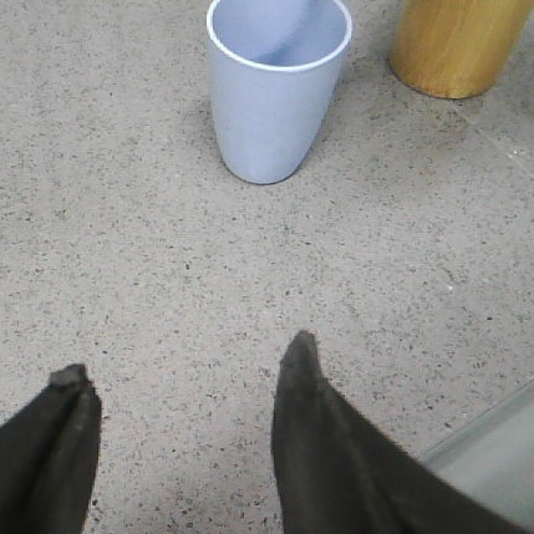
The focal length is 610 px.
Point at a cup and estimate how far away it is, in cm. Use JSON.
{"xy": [275, 50], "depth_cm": 38.2}
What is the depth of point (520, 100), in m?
0.446
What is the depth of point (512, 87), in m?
0.453
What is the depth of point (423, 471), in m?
0.083
